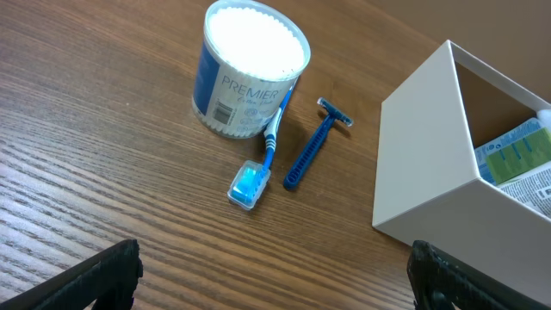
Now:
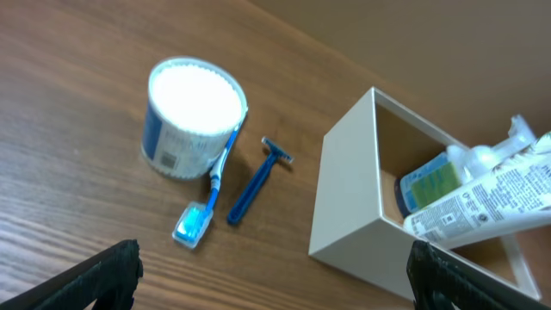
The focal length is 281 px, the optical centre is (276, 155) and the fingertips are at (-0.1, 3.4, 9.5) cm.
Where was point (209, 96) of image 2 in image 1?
[269, 41]
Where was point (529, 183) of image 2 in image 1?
out of view
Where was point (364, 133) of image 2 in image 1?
[443, 89]
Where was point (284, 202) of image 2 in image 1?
[343, 169]
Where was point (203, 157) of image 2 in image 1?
[260, 111]
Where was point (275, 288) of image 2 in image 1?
[337, 259]
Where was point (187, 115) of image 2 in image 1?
[246, 58]
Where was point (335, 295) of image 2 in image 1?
[402, 272]
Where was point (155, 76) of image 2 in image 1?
[210, 16]
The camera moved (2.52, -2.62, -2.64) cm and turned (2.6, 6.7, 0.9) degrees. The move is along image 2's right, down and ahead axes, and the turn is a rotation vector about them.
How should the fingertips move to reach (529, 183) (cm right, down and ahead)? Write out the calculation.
In image 1: out of view, so can't triangulate
Depth: about 24.3 cm
Right of the camera: about 22.2 cm
Down from the camera: about 2.5 cm
Offset = (right, down, depth) - fingertips = (22.2, 2.5, 24.3) - (-0.1, 3.4, 9.5) = (22.3, -0.9, 14.8) cm
Would closing now pinch that exact spot? no
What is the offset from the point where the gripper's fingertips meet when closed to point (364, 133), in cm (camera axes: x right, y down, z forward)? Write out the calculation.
In image 1: (443, 89)
Lens distortion: small
Corrected for the turn = (443, 89) rotated by (-2.6, -6.7, -0.9) degrees = (399, 104)
Disparity in x = 399 - 364 = 35 px
Pixels from centre = 399 - 276 = 123 px
Depth = (focal length * move right - pixels from centre * move ahead) / disparity = (281 * 2.52 - 123 * (-2.64)) / 35 = (708.12 - (-324.72)) / 35 = 1032.84 / 35 = 29.5 cm
Right of the camera = (x - centre x) * depth / focal length = (364 - 276) * 29.5 / 281 = 9.2 cm
Down from the camera = (y - centre y) * depth / focal length = (133 - 155) * 29.5 / 281 = -2.3 cm
Offset = (right, down, depth) - fingertips = (9.2, -2.3, 29.5) - (-0.1, 3.4, 9.5) = (9.3, -5.7, 20.0) cm
Would closing now pinch that exact spot? no
